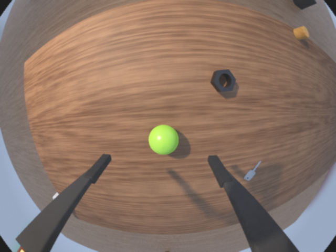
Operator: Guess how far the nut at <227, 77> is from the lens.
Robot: The z-distance from the camera to the nut at <227, 77> is 0.163 metres.
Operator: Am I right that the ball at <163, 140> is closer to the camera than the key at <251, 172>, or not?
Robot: yes
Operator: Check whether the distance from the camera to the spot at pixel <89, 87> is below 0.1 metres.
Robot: no
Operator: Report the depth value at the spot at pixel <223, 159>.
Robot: The depth of the spot at pixel <223, 159> is 0.210 metres.
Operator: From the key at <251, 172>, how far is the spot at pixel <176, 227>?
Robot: The distance separating the key at <251, 172> and the spot at pixel <176, 227> is roughly 0.259 metres.
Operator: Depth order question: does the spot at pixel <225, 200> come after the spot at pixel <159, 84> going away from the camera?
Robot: yes
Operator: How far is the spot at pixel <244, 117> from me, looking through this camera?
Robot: The range from the camera to the spot at pixel <244, 117> is 0.188 metres.
